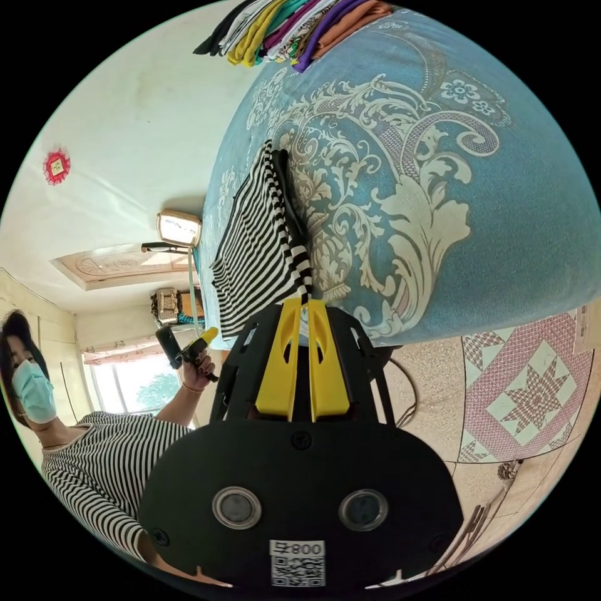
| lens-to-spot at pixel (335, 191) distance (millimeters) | 148 |
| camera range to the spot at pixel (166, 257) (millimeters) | 1513 |
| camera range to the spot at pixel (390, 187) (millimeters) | 101 |
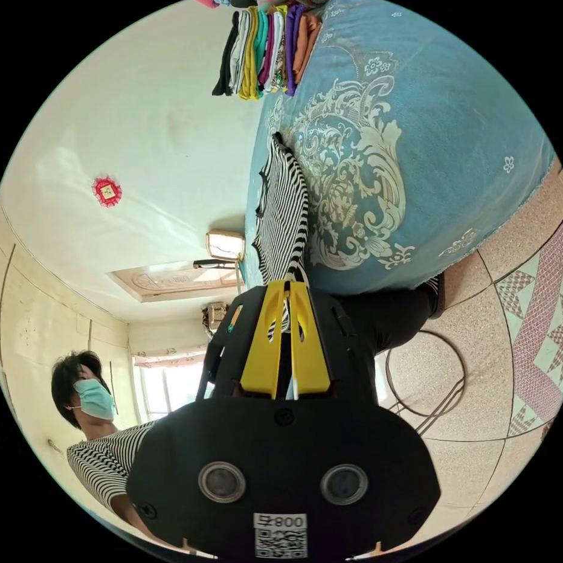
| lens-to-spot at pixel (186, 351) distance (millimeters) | 2754 |
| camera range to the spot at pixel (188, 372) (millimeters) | 2819 |
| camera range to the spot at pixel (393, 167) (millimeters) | 118 |
